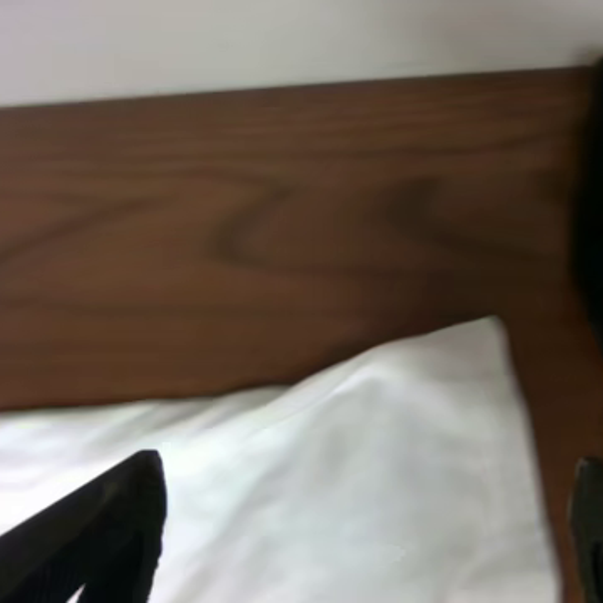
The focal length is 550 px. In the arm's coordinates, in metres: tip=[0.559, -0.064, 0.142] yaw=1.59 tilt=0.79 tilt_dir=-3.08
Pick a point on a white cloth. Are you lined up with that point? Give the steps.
White cloth: pixel (352, 486)
Where the gripper would land, going straight down: (385, 502)
Gap right in the picture ≈ -0.014 m
Gap up in the picture ≈ 0.006 m
Picture right, in the arm's axes = (cos(yaw), sin(yaw)) = (cos(1.59), sin(1.59)) = (-0.019, 1.000)
Picture up, in the arm's axes = (-sin(yaw), cos(yaw)) = (-1.000, -0.019)
Move = gap right × picture right + gap up × picture up = -0.014 × (-0.019, 1.000) + 0.006 × (-1.000, -0.019) = (-0.006, -0.014) m
New position = tip + move = (0.559, -0.064) + (-0.006, -0.014) = (0.553, -0.078) m
Distance to move = √((-0.006)² + (-0.014)²) = 0.015 m
Lined up (within 0.02 m)? 0.015 < 0.02, so yes
